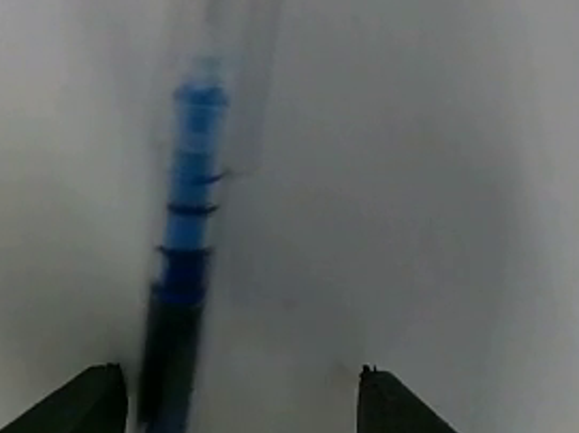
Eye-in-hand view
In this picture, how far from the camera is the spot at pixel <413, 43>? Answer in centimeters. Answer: 13.4 cm
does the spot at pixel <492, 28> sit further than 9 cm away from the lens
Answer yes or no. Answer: Yes
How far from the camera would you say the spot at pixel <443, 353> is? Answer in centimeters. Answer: 15.7 cm
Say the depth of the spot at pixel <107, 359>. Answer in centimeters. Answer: 15.0 cm
